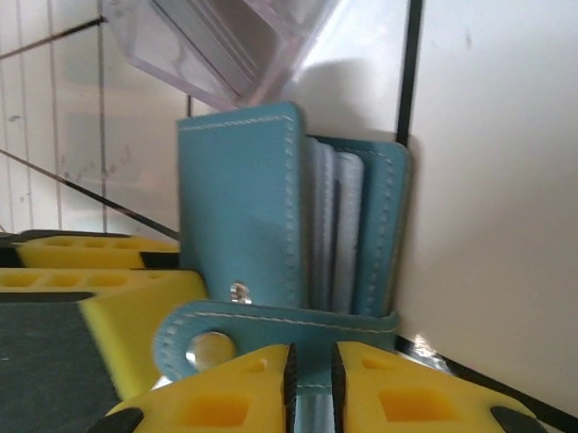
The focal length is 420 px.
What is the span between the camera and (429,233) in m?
0.094

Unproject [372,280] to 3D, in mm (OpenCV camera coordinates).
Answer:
(20, 15, 100)

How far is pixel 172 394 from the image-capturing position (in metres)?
0.069

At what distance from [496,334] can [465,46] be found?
5.9 centimetres

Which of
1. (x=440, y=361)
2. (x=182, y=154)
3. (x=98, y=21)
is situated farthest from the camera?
(x=98, y=21)

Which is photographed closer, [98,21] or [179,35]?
[179,35]

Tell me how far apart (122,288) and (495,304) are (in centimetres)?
9.7

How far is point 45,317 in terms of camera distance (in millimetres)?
109

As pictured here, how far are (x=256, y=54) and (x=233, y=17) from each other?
0.046 feet

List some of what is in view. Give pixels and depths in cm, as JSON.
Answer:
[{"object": "covers", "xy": [242, 196], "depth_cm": 11.9}]

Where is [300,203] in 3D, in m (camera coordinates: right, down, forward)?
(0.003, -0.003, 0.101)

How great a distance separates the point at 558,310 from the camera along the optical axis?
0.075 m

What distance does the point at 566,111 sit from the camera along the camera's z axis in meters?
0.071

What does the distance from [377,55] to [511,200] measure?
0.152 ft

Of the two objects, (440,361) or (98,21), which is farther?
(98,21)

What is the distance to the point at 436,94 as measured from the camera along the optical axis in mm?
89

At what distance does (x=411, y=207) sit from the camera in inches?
3.81

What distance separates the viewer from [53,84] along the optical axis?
1.015ft
